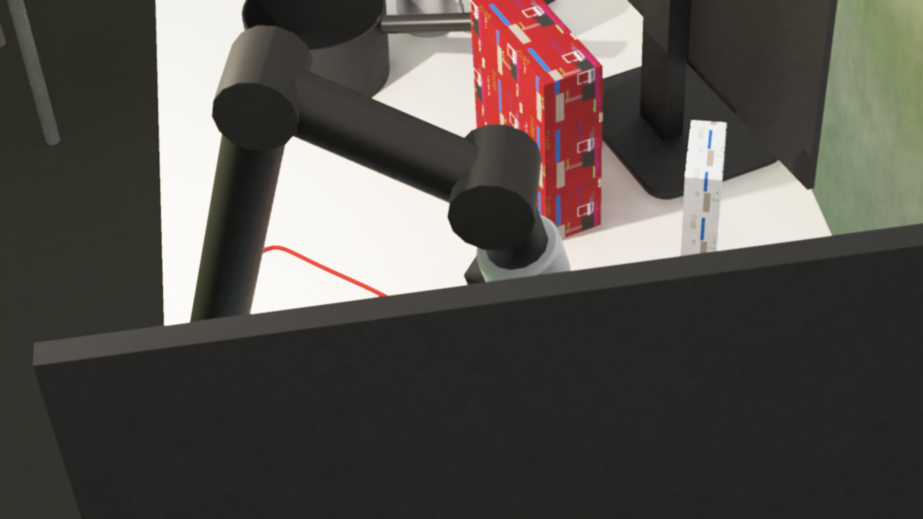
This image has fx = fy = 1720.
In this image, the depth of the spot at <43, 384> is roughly 1.07 m.
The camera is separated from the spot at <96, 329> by 3.05 m.
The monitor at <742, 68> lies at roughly 1.76 m from the camera.
